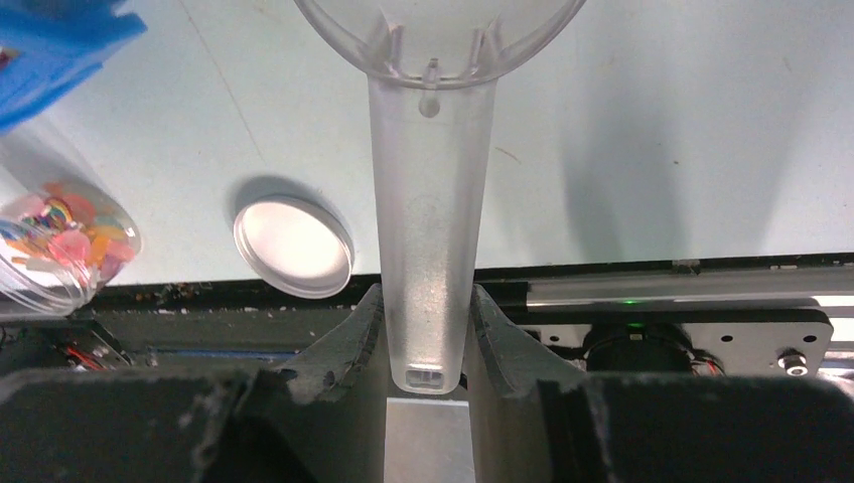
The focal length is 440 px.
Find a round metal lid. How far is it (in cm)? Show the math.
Pixel: (294, 247)
Opposite edges: (236, 217), (351, 274)
Apparent span = √((351 - 236)² + (274 - 217)²) = 128 px
Real span ≈ 8.9 cm
Distance = focal length · real span / apparent span = 440 · 8.9 / 128 = 30.6 cm
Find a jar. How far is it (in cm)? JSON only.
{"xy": [69, 233], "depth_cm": 30.7}
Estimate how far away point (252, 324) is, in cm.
38.2
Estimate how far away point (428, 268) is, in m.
0.10
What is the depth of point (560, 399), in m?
0.04
